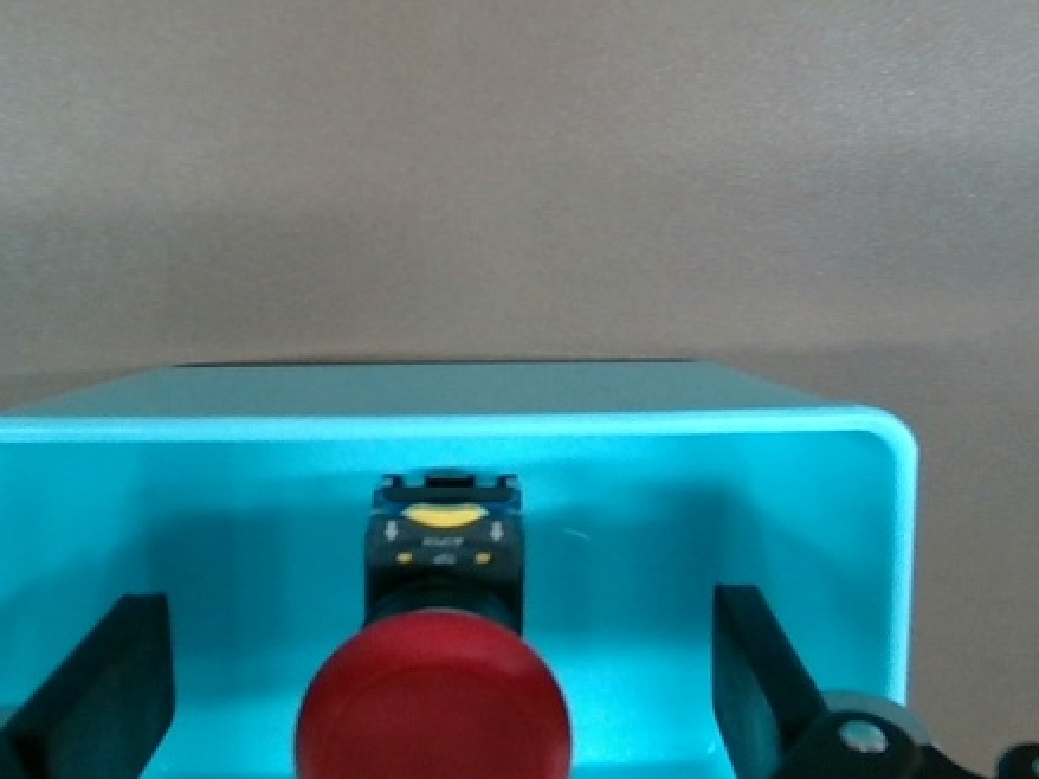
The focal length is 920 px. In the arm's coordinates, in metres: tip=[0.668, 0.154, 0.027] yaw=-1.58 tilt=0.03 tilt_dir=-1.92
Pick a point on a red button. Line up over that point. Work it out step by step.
Red button: pixel (431, 728)
Where the gripper would land: (446, 610)
Error right in the picture ~ -0.001 m
Error up in the picture ~ -0.003 m
Picture right, in the arm's axes = (cos(yaw), sin(yaw)) = (cos(-1.58), sin(-1.58)) = (-0.009, -1.000)
Picture up, in the arm's axes = (-sin(yaw), cos(yaw)) = (1.000, -0.009)
Move = error right * picture right + error up * picture up = -0.001 * (-0.009, -1.000) + (-0.003) * (1.000, -0.009) = (-0.003, 0.001) m
Target = tip + move = (0.668, 0.154) + (-0.003, 0.001) = (0.665, 0.155) m
Distance to move = sqrt((-0.003)**2 + 0.001**2) = 0.003 m
Lined up before moving (within 0.02 m)? 0.003 < 0.02, so yes
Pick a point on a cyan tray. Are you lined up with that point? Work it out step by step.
Cyan tray: pixel (405, 427)
Where the gripper would land: (446, 610)
Error right in the picture ~ -0.004 m
Error up in the picture ~ 0.039 m
Picture right, in the arm's axes = (cos(yaw), sin(yaw)) = (cos(-1.58), sin(-1.58)) = (-0.009, -1.000)
Picture up, in the arm's axes = (-sin(yaw), cos(yaw)) = (1.000, -0.009)
Move = error right * picture right + error up * picture up = -0.004 * (-0.009, -1.000) + 0.039 * (1.000, -0.009) = (0.039, 0.004) m
Target = tip + move = (0.668, 0.154) + (0.039, 0.004) = (0.707, 0.158) m
Distance to move = sqrt(0.039**2 + 0.004**2) = 0.039 m
Lined up (within 0.02 m)? 0.039 >= 0.02, so no
